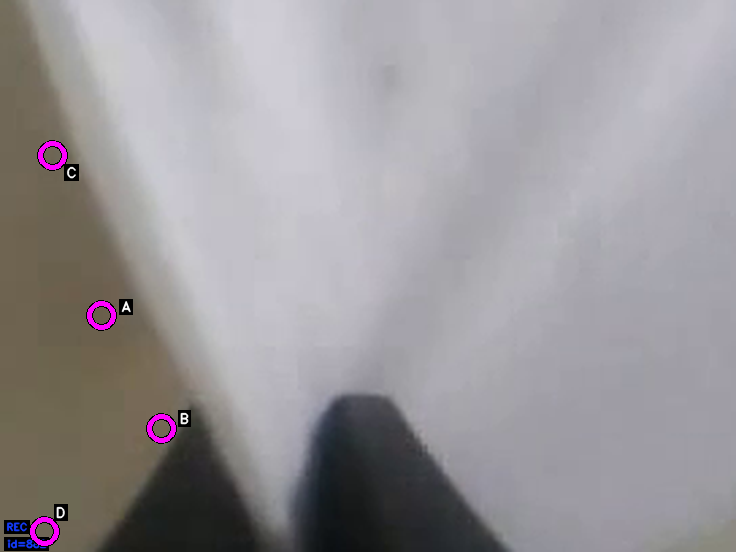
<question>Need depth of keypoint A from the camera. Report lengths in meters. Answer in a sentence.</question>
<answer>Keypoint A lies at roughly 0.142 m from the camera.</answer>
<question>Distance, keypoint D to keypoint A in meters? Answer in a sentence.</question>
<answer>The real-world distance between keypoint D and keypoint A is approximately 0.024 m.</answer>
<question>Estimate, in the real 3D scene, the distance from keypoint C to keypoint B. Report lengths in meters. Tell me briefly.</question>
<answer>Straight-line distance, keypoint C to keypoint B: 0.033 m.</answer>
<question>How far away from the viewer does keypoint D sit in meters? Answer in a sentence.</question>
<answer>The distance from the camera to keypoint D is 0.144 m.</answer>
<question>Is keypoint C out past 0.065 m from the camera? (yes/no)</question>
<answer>yes</answer>
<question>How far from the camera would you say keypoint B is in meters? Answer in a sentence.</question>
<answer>The range from the camera to keypoint B is 0.148 m.</answer>
